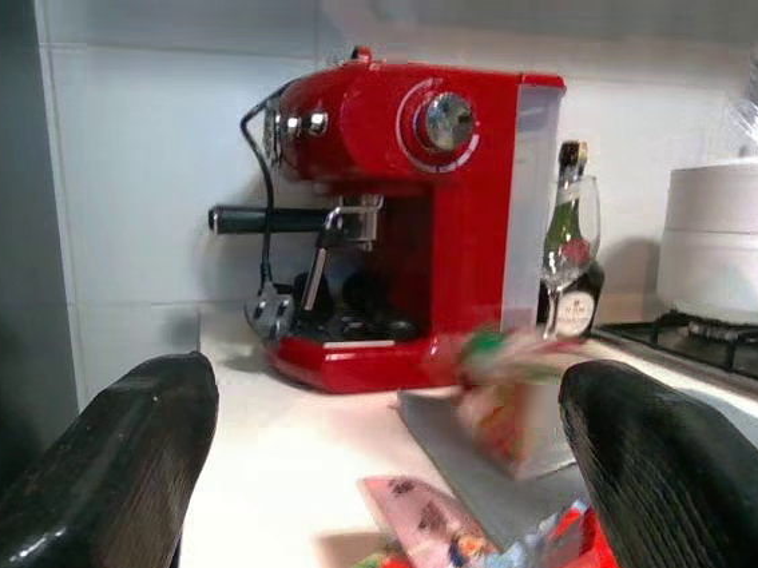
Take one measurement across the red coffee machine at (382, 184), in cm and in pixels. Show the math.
Real span ≈ 26.8 cm
Endpoints: (356, 390), (398, 63)
Span in the image = √((398 - 356)² + (390 - 63)²) = 330 px
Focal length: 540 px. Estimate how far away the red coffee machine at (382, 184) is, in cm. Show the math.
Depth = focal length × real span / span in the image = 540 × 26.8 / 330 = 43.9 cm
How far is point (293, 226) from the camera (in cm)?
51.3
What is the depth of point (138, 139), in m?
0.583
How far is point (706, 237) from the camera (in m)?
0.576
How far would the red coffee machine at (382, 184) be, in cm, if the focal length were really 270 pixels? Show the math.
Depth = focal length × real span / span in the image = 270 × 26.8 / 330 = 21.9 cm
